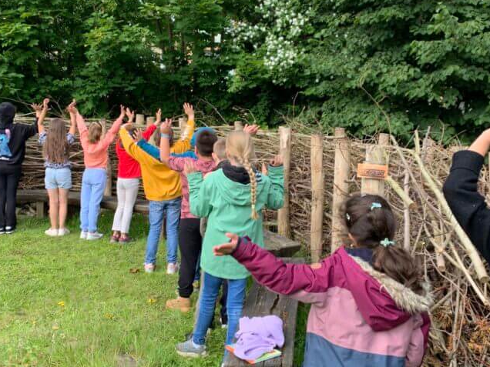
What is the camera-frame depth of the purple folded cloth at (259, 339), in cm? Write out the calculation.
Opposite edges: (228, 347), (282, 346)
Physical size across the view ≈ 34.2 cm
Size in the image = √((282 - 228)² + (347 - 346)²) = 54 px
Focal length ≈ 480 px
Depth = focal length · physical size / size in the image = 480 · 34.2 / 54 = 304.0 cm
